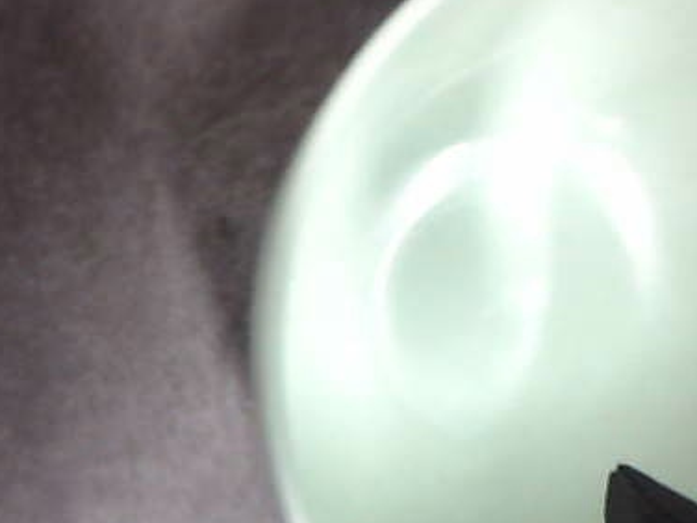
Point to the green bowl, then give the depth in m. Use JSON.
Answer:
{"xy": [584, 308], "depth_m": 0.192}

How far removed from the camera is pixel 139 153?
16.0 centimetres

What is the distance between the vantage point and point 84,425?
0.513ft

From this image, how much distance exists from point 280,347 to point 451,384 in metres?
0.05

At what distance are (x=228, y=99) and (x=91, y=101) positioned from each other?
0.086 feet

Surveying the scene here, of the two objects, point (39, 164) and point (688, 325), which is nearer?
point (39, 164)

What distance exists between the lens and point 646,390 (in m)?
0.19

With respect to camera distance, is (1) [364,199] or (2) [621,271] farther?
(2) [621,271]

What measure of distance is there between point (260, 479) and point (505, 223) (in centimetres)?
7.6

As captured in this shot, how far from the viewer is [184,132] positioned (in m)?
0.16

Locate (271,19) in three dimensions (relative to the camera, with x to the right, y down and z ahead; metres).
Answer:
(-0.015, -0.048, 0.169)

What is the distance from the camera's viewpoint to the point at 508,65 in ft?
0.55

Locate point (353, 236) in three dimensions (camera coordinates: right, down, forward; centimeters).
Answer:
(0.1, -0.5, 17.1)

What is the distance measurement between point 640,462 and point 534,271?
1.87 inches

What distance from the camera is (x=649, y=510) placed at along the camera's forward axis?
4.26 inches

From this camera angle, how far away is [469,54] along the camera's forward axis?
6.29 inches

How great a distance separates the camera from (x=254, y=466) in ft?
0.55

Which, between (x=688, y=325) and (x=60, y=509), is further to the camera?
(x=688, y=325)
